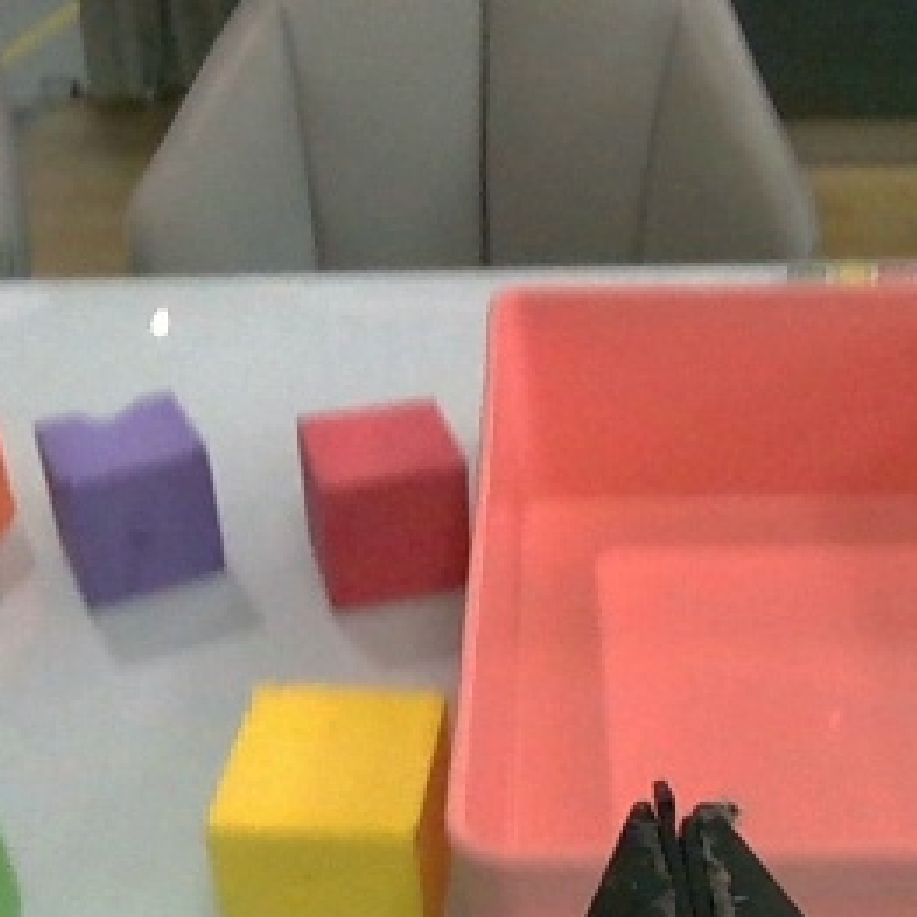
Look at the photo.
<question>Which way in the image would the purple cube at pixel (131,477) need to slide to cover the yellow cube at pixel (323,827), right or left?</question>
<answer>right</answer>
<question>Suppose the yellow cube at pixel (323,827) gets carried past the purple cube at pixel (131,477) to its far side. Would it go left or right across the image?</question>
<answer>left</answer>
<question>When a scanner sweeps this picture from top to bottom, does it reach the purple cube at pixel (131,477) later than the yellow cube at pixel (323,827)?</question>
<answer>no</answer>
